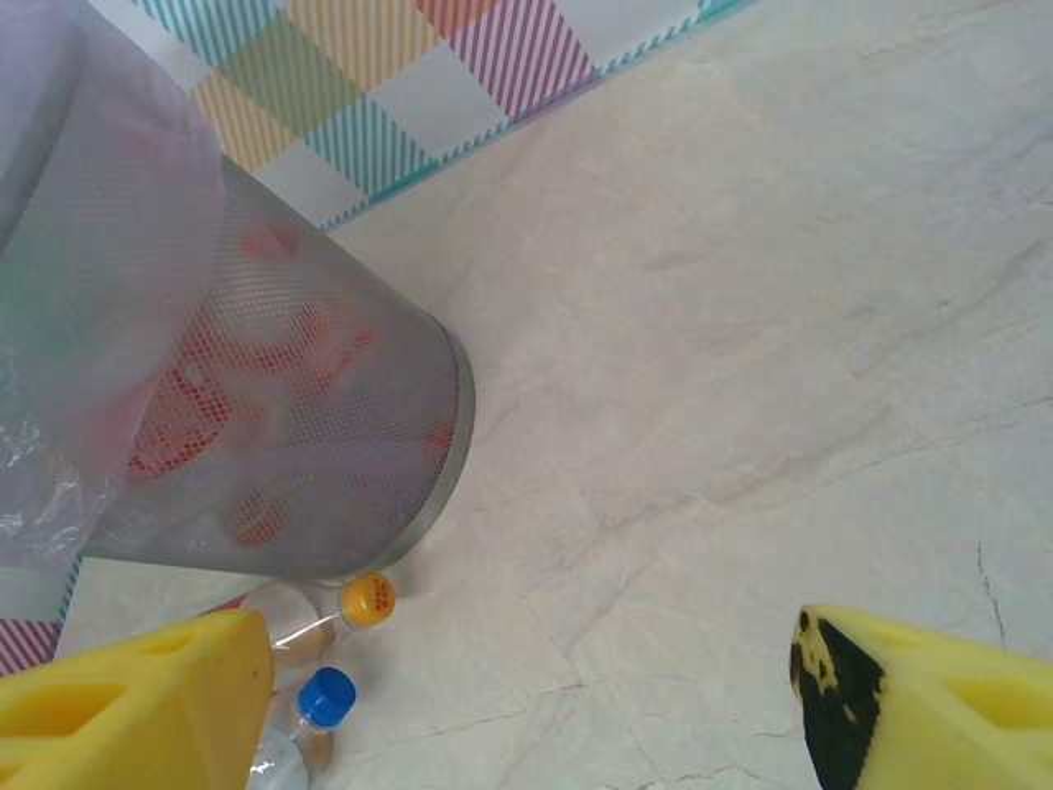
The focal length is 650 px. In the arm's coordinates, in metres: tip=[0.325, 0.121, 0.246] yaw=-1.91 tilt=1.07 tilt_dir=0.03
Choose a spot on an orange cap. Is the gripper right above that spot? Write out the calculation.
Orange cap: at (367, 599)
Spot straight below the gripper: (841, 709)
Gap right in the picture ≈ -0.235 m
Gap up in the picture ≈ 0.065 m
Picture right, in the arm's axes = (cos(yaw), sin(yaw)) = (cos(-1.91), sin(-1.91)) = (-0.333, -0.943)
Picture up, in the arm's axes = (-sin(yaw), cos(yaw)) = (0.943, -0.333)
Move = gap right * picture right + gap up * picture up = -0.235 * (-0.333, -0.943) + 0.065 * (0.943, -0.333) = (0.140, 0.200) m
New position = tip + move = (0.325, 0.121) + (0.140, 0.200) = (0.465, 0.321) m
Length of the move = sqrt(0.140^2 + 0.200^2) = 0.244 m
Lined up (within 0.02 m)? 0.244 >= 0.02, so no
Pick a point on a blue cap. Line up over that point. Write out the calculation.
Blue cap: at (326, 697)
Spot straight below the gripper: (841, 709)
Gap right in the picture ≈ -0.267 m
Gap up in the picture ≈ 0.014 m
Picture right, in the arm's axes = (cos(yaw), sin(yaw)) = (cos(-1.91), sin(-1.91)) = (-0.333, -0.943)
Picture up, in the arm's axes = (-sin(yaw), cos(yaw)) = (0.943, -0.333)
Move = gap right * picture right + gap up * picture up = -0.267 * (-0.333, -0.943) + 0.014 * (0.943, -0.333) = (0.102, 0.247) m
New position = tip + move = (0.325, 0.121) + (0.102, 0.247) = (0.427, 0.368) m
Length of the move = sqrt(0.102^2 + 0.247^2) = 0.267 m
Lined up before the move (within 0.02 m)? 0.267 >= 0.02, so no
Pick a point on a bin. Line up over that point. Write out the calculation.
Bin: at (280, 428)
Spot straight below the gripper: (841, 709)
Gap right in the picture ≈ -0.206 m
Gap up in the picture ≈ 0.128 m
Picture right, in the arm's axes = (cos(yaw), sin(yaw)) = (cos(-1.91), sin(-1.91)) = (-0.333, -0.943)
Picture up, in the arm's axes = (-sin(yaw), cos(yaw)) = (0.943, -0.333)
Move = gap right * picture right + gap up * picture up = -0.206 * (-0.333, -0.943) + 0.128 * (0.943, -0.333) = (0.189, 0.152) m
New position = tip + move = (0.325, 0.121) + (0.189, 0.152) = (0.514, 0.273) m
Length of the move = sqrt(0.189^2 + 0.152^2) = 0.243 m
Lined up before the move (within 0.02 m)? 0.243 >= 0.02, so no
